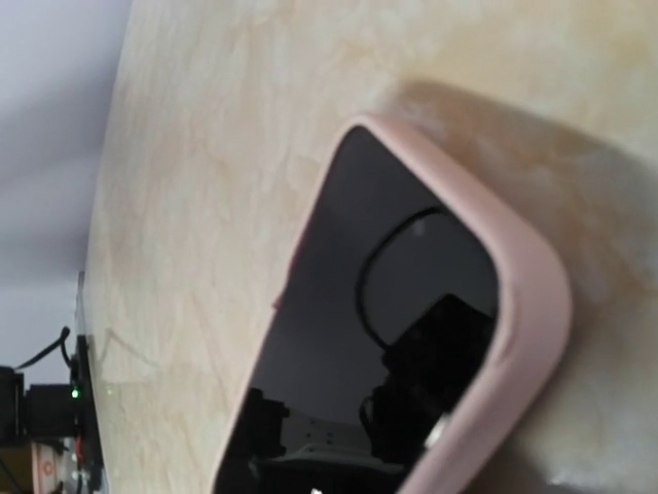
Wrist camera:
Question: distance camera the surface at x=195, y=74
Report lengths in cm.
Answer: Approximately 26.4 cm

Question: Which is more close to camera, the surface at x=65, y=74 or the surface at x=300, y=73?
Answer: The surface at x=300, y=73

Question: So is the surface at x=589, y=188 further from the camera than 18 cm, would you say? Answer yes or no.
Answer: No

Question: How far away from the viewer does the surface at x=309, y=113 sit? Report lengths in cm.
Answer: Approximately 15.5 cm

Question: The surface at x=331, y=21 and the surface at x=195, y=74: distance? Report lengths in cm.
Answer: Approximately 13.7 cm

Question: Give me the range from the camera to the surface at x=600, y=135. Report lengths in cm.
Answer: Approximately 7.5 cm

